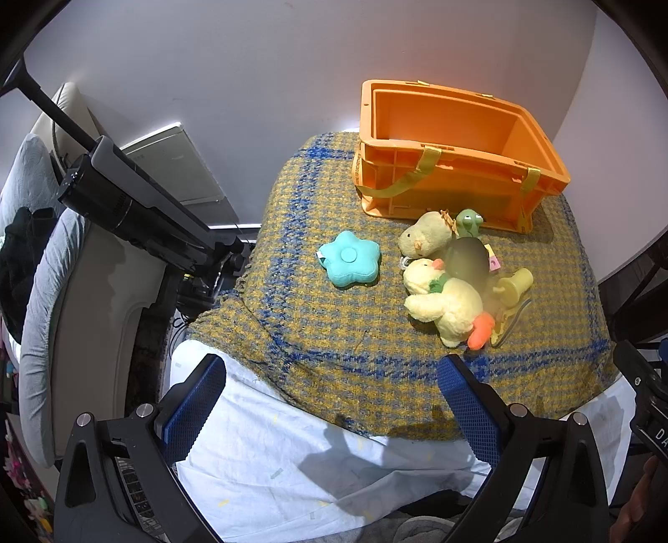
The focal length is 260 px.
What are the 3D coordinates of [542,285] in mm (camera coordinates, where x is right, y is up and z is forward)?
(325, -3, 299)

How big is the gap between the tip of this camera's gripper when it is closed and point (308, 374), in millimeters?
172

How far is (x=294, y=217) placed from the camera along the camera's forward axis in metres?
0.386

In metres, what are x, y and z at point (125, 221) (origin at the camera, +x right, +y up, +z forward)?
(-0.448, 0.135, 0.412)

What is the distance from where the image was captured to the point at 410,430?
25.2 centimetres

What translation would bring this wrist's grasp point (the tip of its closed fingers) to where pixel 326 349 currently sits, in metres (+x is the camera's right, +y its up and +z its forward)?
(-0.006, -0.045, 0.175)

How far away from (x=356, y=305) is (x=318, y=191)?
0.659ft

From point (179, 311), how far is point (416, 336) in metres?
0.893

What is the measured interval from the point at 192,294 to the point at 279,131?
0.618m

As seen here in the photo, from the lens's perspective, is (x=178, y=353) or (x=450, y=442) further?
(x=178, y=353)

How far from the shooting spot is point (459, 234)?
32.0 centimetres

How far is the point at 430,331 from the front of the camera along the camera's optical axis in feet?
0.980

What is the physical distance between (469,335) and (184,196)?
0.886 m

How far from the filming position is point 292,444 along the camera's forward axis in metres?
0.220

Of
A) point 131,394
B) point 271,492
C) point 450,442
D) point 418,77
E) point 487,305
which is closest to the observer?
point 271,492

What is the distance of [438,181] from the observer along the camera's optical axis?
29.3 cm

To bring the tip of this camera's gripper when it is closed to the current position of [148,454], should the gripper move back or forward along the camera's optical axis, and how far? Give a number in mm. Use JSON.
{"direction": "back", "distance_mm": 86}

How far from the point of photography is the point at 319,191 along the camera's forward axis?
0.401 metres

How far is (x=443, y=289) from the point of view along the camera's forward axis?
0.269 metres

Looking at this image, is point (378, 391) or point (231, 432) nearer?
point (231, 432)

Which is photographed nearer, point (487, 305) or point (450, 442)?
point (450, 442)

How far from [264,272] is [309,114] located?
367mm

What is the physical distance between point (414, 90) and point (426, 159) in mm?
185

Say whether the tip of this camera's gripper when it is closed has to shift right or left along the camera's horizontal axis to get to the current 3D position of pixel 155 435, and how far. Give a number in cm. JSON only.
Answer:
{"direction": "left", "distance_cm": 5.6}

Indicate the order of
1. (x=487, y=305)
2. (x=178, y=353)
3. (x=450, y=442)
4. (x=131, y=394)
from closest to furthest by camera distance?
(x=450, y=442), (x=178, y=353), (x=487, y=305), (x=131, y=394)

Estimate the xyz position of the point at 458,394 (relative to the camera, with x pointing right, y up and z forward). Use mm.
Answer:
(52, -46, 89)

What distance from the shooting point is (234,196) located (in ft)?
2.458
